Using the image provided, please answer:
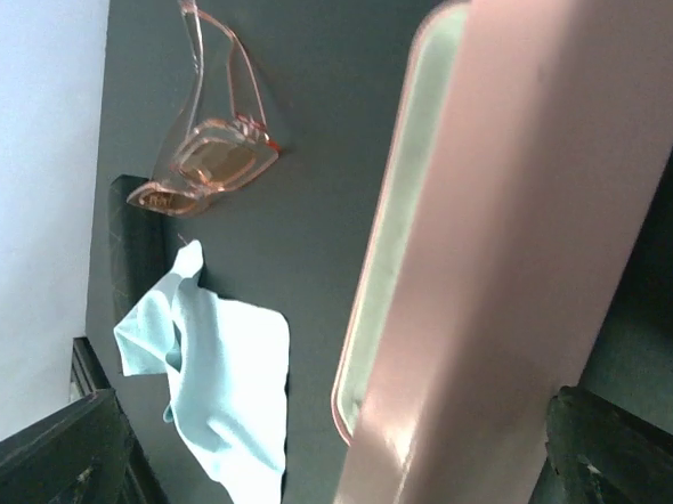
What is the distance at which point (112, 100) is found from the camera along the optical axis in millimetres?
528

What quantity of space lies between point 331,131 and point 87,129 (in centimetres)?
53.7

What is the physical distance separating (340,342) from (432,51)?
0.126 m

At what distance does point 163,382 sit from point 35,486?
1.128ft

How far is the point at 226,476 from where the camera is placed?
0.946 feet

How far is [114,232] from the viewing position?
0.375 meters

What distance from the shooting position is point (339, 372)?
19.7 centimetres

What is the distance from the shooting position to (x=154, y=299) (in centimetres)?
32.8

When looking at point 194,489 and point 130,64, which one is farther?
point 130,64

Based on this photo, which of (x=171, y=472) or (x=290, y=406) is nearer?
(x=290, y=406)

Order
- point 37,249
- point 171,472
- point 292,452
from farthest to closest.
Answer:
point 37,249 > point 171,472 > point 292,452

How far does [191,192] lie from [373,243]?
0.161 m

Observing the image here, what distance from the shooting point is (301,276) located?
9.04 inches

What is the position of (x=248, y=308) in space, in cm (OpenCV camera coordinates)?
(-5.4, 3.4, 27.1)

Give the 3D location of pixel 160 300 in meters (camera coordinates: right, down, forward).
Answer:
(-0.130, 0.036, 0.326)

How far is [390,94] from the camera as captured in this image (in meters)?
0.184

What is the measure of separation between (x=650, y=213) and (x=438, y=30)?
0.085 m

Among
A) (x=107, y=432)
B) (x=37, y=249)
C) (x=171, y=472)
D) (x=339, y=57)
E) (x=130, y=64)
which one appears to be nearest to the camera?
(x=107, y=432)

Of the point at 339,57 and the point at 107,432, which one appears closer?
the point at 107,432

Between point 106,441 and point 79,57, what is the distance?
65.0 cm

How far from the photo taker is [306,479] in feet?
0.736

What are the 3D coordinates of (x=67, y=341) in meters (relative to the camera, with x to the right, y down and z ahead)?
(-0.415, 0.138, 0.672)

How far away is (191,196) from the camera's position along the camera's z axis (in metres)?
0.296
